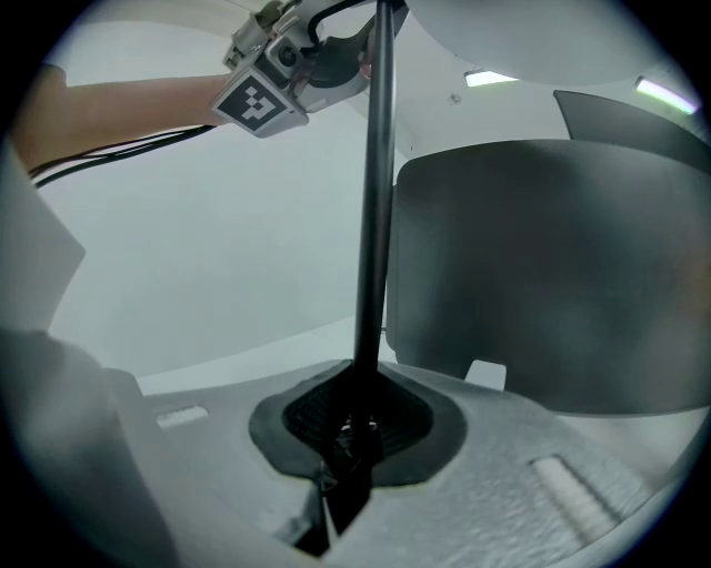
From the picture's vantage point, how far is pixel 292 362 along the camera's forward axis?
0.22m

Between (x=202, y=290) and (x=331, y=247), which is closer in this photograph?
(x=202, y=290)

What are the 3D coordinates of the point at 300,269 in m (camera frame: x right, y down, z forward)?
(-0.371, -0.078, 1.069)

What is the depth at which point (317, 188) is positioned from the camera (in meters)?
1.11

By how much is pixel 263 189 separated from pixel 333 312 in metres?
0.98

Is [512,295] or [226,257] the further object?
[226,257]

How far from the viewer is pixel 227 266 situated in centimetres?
73.3

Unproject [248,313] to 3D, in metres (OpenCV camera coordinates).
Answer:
(-0.602, 0.180, 0.827)

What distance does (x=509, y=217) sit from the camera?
0.351ft

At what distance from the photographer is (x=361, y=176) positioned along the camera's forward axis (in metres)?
1.47

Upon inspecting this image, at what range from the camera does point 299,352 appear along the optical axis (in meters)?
0.25

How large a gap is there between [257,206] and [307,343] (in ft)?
2.94

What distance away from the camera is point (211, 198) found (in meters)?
0.63

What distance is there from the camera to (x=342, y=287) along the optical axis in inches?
53.83

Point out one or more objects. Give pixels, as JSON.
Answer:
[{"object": "thin black rod", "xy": [376, 201]}]

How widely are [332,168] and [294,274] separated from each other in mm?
913

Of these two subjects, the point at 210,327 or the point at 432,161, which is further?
the point at 210,327

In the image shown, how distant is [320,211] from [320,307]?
707 mm
